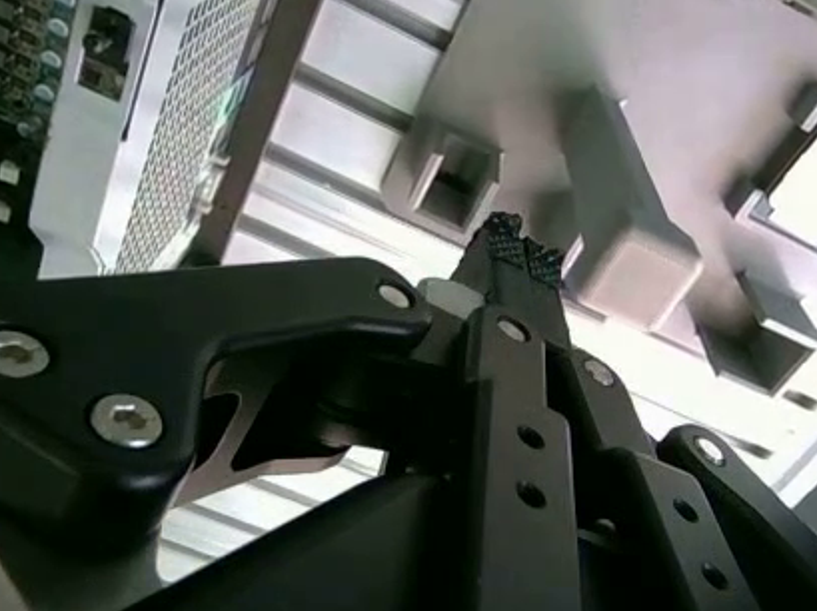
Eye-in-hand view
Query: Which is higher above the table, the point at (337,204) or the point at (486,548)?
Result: the point at (486,548)
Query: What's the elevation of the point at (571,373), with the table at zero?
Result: approximately 9.5 inches
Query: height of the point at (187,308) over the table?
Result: approximately 10.4 inches
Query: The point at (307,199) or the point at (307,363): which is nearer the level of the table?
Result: the point at (307,199)
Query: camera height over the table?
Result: approximately 13.3 inches
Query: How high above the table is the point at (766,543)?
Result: approximately 10.5 inches
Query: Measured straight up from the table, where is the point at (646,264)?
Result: approximately 5.6 inches
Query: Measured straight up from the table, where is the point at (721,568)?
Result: approximately 11.1 inches
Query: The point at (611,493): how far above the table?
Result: approximately 10.5 inches
